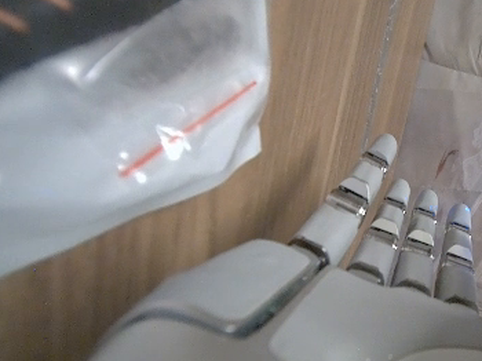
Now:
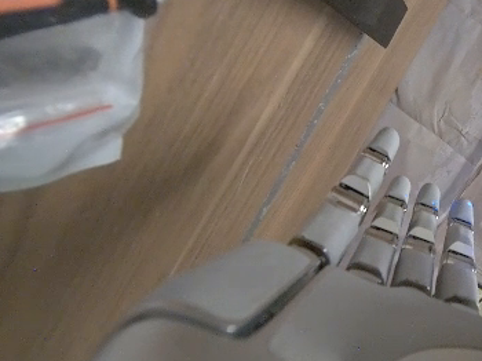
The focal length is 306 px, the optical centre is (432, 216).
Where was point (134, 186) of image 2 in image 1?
[273, 179]
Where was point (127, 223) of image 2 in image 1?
[274, 219]
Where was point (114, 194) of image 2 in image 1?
[262, 190]
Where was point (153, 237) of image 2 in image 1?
[291, 232]
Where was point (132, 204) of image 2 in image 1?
[275, 198]
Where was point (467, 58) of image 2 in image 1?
out of view
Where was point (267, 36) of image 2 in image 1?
out of view
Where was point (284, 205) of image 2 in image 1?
hidden
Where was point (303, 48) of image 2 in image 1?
[361, 2]
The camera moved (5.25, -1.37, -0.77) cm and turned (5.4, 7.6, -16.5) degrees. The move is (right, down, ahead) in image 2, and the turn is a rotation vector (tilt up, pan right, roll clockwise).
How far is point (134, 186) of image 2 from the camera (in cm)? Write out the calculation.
Same point in image 1: (273, 179)
Lens distortion: small
With the camera's turn undone = (273, 179) rotated by (-5.4, -7.6, 16.5) degrees = (235, 153)
Shift in x = 235 - 134 = 101 px
Pixels from centre = 235 - 432 = -197 px
Depth = (focal length · move right - pixels from centre · move ahead) / shift = (306 · 5.25 - (-197) · (-0.77)) / 101 = (1606.5 - 151.69) / 101 = 1454.81 / 101 = 14.4 cm
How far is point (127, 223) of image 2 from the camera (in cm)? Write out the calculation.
Same point in image 1: (274, 219)
Lens distortion: small
With the camera's turn undone = (274, 219) rotated by (-5.4, -7.6, 16.5) degrees = (221, 194)
Shift in x = 221 - 127 = 94 px
Pixels from centre = 221 - 432 = -211 px
Depth = (focal length · move right - pixels from centre · move ahead) / shift = (306 · 5.25 - (-211) · (-0.77)) / 94 = (1606.5 - 162.47) / 94 = 1444.03 / 94 = 15.4 cm
